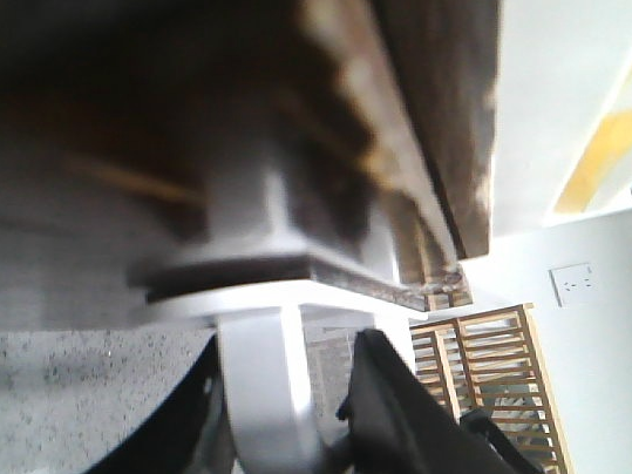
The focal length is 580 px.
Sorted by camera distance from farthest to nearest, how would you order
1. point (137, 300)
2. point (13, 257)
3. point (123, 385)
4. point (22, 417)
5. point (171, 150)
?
point (123, 385) > point (22, 417) > point (137, 300) > point (13, 257) > point (171, 150)

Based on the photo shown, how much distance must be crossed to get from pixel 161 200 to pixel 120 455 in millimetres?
34

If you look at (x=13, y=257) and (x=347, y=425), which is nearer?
(x=13, y=257)

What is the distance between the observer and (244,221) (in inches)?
2.94

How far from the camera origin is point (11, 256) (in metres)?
0.074

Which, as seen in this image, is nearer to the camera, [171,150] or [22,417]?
[171,150]

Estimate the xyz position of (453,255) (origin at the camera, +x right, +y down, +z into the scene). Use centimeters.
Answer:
(3.6, 0.5, 15.1)

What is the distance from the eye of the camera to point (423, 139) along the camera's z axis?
0.066 m

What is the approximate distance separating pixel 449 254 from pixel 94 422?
0.240 meters

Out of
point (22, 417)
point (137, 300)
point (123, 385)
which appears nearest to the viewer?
point (137, 300)

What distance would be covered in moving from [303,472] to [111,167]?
0.193 feet

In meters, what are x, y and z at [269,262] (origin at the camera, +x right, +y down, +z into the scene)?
(-0.008, 0.004, 0.095)

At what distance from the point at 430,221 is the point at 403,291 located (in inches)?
3.37

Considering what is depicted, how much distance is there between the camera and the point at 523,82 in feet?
0.205

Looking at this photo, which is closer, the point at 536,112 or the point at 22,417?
the point at 536,112

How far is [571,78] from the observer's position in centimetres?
6.5

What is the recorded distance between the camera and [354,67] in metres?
0.047

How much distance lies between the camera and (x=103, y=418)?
31.7cm

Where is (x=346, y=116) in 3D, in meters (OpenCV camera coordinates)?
(0.003, -0.011, 0.055)

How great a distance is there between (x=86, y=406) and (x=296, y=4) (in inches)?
12.19

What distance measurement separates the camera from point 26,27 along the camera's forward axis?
0.114ft

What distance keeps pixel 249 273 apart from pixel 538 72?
0.056m

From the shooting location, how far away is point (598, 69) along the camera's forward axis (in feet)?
0.211
